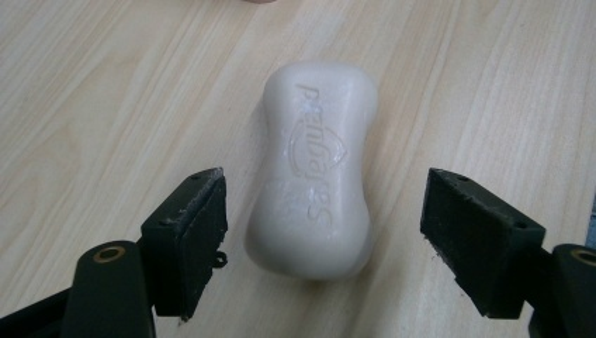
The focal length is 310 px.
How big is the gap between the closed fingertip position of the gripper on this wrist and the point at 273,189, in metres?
0.02

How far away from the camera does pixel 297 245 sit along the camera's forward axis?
10.9 cm

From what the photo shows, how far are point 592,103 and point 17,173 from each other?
11.47 inches

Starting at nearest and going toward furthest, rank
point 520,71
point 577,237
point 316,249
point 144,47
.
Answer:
point 316,249, point 577,237, point 520,71, point 144,47

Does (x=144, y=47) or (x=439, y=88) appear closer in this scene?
(x=439, y=88)

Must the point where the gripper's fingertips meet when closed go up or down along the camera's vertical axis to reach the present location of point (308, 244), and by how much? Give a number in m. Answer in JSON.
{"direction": "down", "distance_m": 0.020}

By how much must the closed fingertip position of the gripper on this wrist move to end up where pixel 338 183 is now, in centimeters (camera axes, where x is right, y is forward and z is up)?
(0.5, 0.1, 0.1)

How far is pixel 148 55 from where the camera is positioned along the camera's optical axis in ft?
0.56

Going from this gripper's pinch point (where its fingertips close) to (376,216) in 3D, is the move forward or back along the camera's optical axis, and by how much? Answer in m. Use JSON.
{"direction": "forward", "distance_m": 0.027}

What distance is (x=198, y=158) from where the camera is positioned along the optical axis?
0.502ft

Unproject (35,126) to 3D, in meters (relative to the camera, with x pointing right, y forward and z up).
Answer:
(-0.143, 0.165, 0.023)

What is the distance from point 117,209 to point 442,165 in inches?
6.24

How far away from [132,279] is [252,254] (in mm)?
63

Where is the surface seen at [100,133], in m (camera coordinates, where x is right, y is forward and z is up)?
(-0.105, 0.161, 0.019)

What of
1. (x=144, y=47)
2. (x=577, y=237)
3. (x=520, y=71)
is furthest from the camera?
(x=144, y=47)

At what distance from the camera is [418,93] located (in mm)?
154

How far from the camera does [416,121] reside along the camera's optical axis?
0.491 feet

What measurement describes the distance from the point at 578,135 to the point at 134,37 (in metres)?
0.24

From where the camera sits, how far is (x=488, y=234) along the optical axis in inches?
2.76

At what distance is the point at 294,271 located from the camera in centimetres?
11.3

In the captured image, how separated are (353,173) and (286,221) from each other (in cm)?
3.2

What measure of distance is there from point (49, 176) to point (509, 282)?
198 mm

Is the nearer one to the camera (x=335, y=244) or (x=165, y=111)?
(x=335, y=244)

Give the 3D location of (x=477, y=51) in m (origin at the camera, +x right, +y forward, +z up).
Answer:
(0.094, 0.158, 0.061)

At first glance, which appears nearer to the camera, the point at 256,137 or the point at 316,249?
the point at 316,249

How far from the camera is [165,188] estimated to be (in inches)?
5.92

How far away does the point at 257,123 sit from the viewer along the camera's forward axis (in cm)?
15.6
